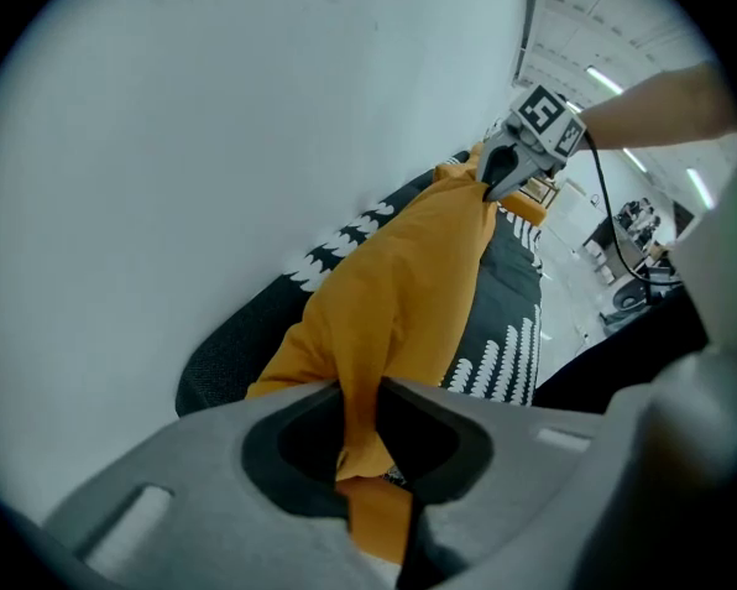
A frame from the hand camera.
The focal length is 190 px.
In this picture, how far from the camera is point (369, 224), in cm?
31.1
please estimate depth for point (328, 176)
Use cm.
20.6
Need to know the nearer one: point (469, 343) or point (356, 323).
point (356, 323)
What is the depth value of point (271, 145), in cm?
12.3
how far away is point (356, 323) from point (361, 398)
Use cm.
4.4
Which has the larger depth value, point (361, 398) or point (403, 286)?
point (403, 286)
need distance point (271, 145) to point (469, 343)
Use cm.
59.5
